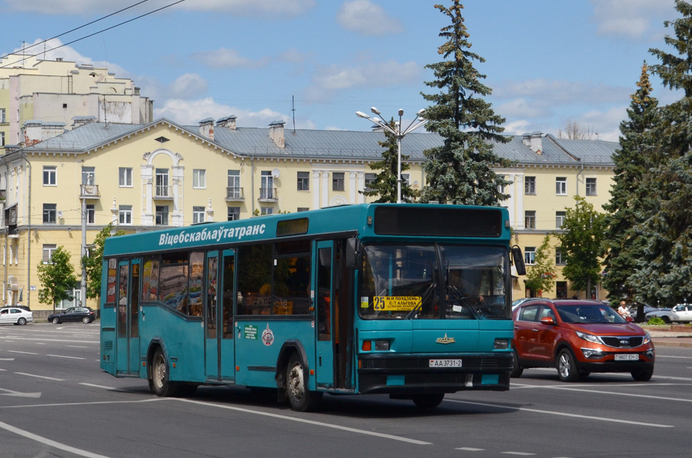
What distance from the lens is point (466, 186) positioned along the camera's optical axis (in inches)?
2263

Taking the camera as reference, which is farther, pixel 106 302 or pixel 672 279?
pixel 672 279

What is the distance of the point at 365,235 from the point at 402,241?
1.75 ft

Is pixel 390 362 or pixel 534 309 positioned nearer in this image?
pixel 390 362

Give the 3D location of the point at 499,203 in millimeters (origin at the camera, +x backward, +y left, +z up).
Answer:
(-61998, -8298, 1380)

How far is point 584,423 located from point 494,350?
4.97 feet

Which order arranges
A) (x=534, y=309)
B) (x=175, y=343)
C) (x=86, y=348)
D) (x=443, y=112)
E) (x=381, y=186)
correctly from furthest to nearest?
(x=381, y=186) > (x=443, y=112) > (x=86, y=348) > (x=534, y=309) > (x=175, y=343)

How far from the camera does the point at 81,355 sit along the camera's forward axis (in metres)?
34.1

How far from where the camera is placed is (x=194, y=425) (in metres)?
14.0

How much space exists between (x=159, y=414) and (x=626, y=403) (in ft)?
22.0

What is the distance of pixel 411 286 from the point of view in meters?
14.3

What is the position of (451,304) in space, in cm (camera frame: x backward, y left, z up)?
(-1444, -133, -95)

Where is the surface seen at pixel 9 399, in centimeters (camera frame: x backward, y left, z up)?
(-1836, 540, -274)

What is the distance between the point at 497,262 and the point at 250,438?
13.9 feet

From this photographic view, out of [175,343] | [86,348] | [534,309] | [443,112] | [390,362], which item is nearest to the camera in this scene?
[390,362]

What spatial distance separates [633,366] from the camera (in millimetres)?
21188

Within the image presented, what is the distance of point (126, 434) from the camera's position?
13080 millimetres

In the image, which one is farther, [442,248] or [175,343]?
[175,343]

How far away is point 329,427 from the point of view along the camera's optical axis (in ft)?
44.2

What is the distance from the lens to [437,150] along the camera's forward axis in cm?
5852

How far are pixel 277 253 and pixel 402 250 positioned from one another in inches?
87.9

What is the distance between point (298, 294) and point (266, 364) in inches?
51.1

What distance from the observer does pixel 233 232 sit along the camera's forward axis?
674 inches
